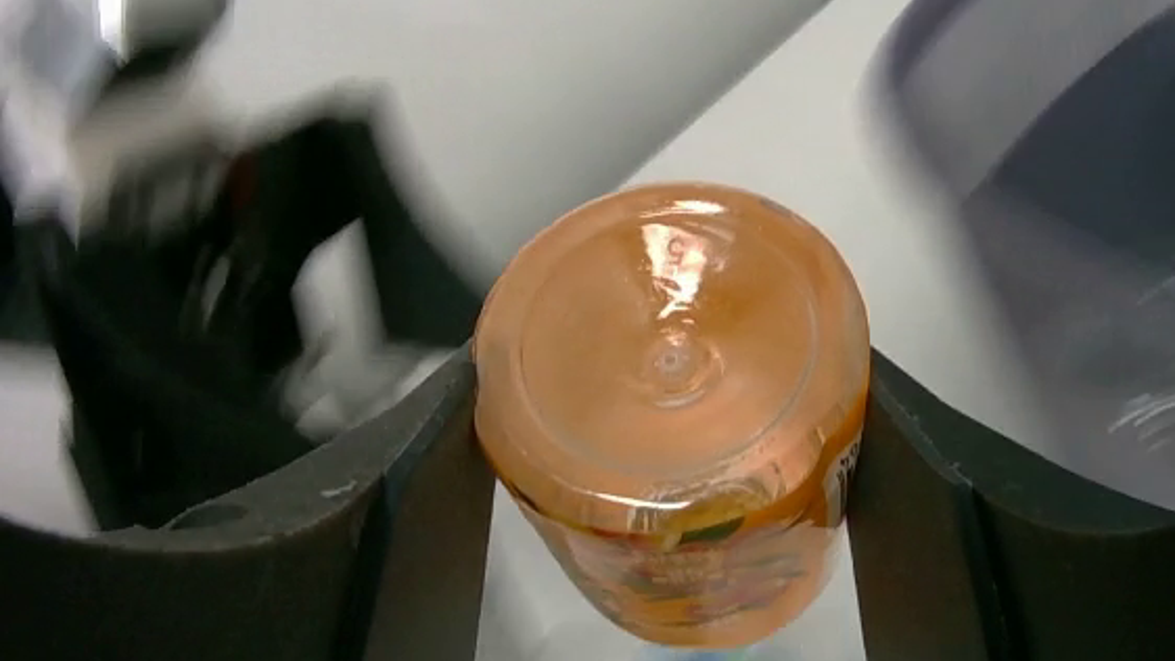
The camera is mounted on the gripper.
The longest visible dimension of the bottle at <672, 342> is 7.6cm.
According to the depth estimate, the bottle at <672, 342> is 12.2cm from the camera.
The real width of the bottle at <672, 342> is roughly 5.4cm.
